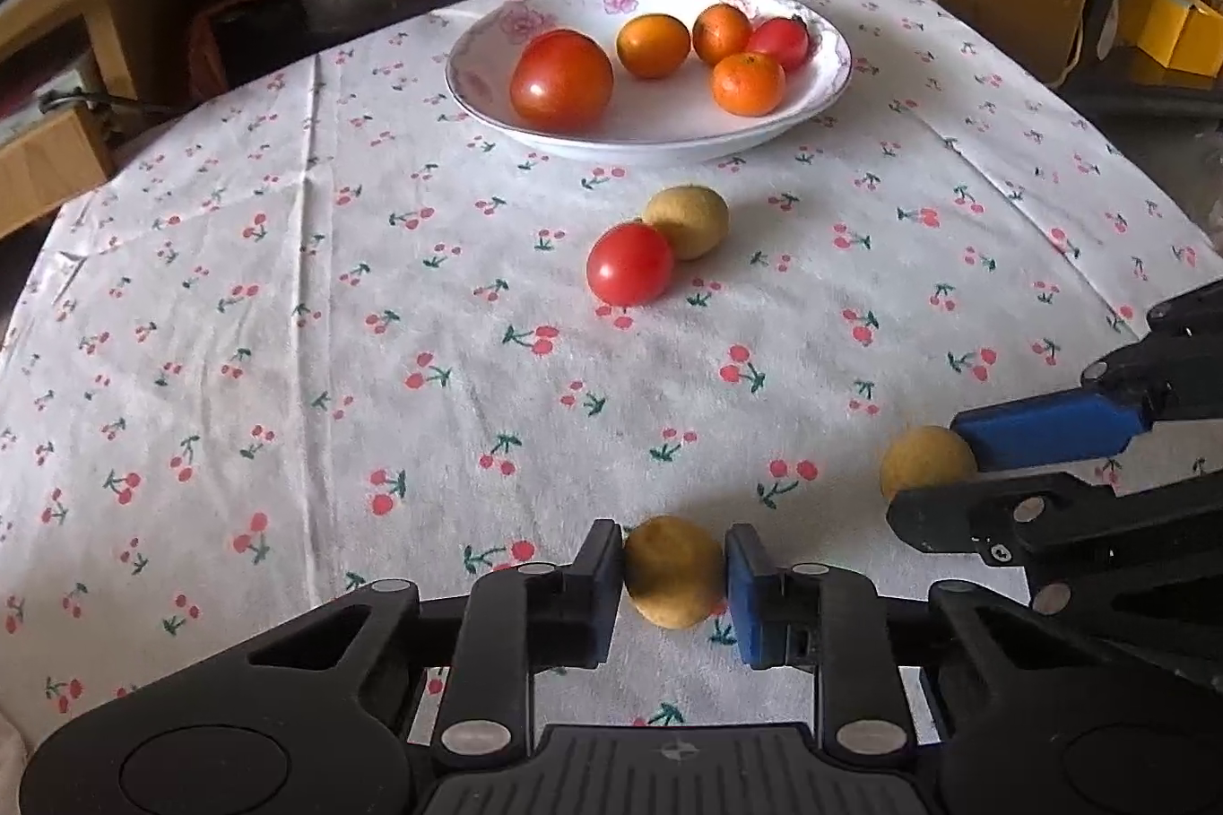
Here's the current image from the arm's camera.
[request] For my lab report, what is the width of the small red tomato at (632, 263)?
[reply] About 28 millimetres, judging by the image.
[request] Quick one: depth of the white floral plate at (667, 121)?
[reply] 280 millimetres or so.
